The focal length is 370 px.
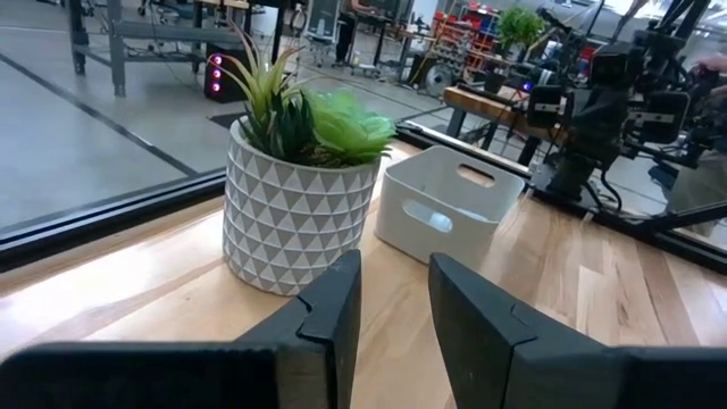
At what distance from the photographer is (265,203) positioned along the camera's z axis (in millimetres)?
288

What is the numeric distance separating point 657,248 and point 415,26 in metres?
4.64

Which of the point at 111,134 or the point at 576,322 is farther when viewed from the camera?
the point at 111,134

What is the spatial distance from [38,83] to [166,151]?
60.88 inches

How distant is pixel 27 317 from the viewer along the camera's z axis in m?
0.26

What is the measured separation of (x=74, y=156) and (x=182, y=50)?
90.96 inches

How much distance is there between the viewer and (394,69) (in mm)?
4944

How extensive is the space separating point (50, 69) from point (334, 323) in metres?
4.41

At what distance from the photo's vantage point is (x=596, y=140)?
61.1cm

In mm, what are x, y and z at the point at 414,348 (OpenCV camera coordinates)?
(41, 121, 318)

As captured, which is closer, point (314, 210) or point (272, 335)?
point (272, 335)

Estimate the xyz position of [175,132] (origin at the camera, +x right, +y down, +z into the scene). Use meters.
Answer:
(-1.430, -0.567, 2.741)

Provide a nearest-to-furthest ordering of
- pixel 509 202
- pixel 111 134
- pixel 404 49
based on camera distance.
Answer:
pixel 509 202 < pixel 111 134 < pixel 404 49

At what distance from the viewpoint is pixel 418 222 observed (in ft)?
1.34

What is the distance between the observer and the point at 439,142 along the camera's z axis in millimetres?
851

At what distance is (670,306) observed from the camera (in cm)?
47.5

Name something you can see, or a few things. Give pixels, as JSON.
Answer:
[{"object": "basket", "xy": [446, 205]}]

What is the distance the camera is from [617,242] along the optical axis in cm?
61.5
